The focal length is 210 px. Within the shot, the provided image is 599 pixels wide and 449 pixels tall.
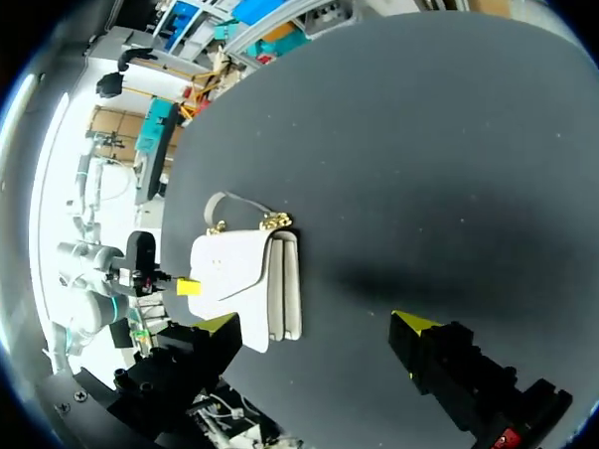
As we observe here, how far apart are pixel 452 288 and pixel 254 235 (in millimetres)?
200

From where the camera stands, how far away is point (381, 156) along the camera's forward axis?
18.7 centimetres

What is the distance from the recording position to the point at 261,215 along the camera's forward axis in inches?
11.43

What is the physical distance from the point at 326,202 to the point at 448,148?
13.8cm

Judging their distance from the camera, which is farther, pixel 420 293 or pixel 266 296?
pixel 266 296

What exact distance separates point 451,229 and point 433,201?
0.029m

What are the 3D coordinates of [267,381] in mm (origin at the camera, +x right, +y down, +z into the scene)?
(-55, 245, 259)

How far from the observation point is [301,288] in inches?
9.19

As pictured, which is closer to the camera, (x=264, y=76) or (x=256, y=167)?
(x=256, y=167)

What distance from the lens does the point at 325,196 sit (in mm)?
225

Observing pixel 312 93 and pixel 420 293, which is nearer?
pixel 420 293

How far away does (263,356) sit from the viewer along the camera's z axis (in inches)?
10.52

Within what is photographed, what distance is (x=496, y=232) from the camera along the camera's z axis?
0.113m

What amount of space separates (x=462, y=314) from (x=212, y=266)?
0.978 feet

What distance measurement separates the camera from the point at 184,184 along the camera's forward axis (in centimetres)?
53.8

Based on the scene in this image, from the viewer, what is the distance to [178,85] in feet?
7.849

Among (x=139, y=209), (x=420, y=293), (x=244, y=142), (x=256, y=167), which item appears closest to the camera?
(x=420, y=293)

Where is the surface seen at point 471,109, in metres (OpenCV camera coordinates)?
(0.159, -0.114, 0.126)

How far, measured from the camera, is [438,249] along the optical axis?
0.480 feet

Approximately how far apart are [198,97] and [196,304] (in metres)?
3.482

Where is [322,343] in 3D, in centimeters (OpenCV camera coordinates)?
(2.4, 13.3, 20.8)

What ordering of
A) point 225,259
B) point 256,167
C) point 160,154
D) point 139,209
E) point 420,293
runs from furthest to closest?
point 139,209, point 160,154, point 256,167, point 225,259, point 420,293

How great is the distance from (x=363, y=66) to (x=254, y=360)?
0.457 metres
